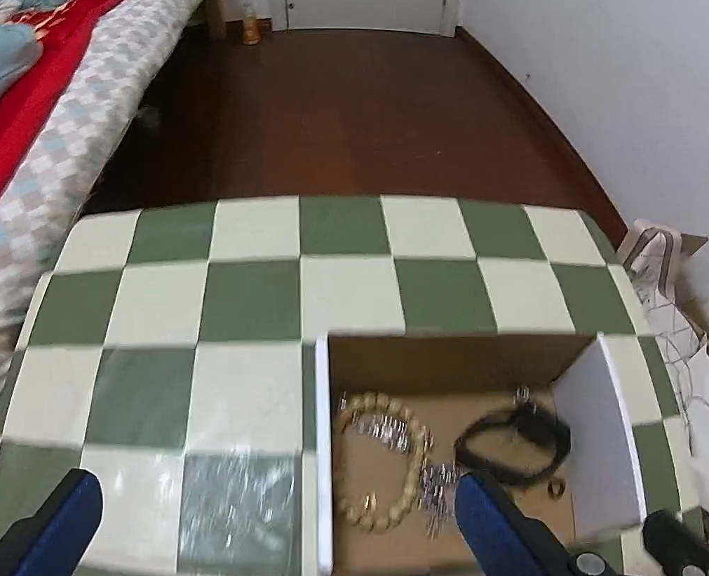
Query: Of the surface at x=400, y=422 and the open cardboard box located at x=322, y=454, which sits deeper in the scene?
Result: the surface at x=400, y=422
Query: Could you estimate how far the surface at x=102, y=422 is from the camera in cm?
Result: roughly 24.8 centimetres
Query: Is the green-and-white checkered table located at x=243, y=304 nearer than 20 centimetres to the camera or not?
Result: no
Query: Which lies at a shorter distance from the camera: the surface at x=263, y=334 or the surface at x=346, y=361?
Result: the surface at x=346, y=361
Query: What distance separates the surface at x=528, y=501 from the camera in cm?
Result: roughly 24.5 centimetres
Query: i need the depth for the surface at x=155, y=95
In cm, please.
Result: roughly 144.9 centimetres
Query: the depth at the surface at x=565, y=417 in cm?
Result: roughly 27.1 centimetres
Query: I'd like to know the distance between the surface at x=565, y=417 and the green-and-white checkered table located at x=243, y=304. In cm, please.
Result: roughly 25.4 centimetres
